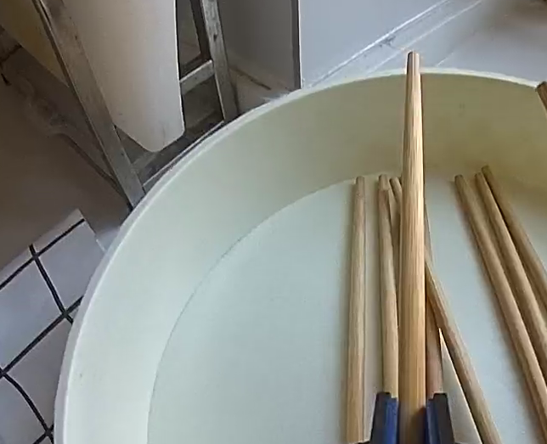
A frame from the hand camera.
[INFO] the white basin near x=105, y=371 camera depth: 17.3 centimetres.
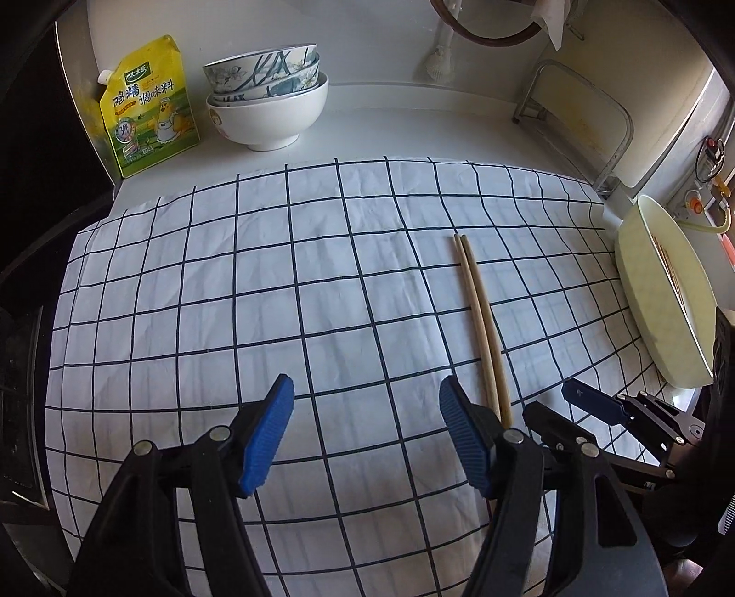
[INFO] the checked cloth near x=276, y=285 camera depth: 19.4 centimetres.
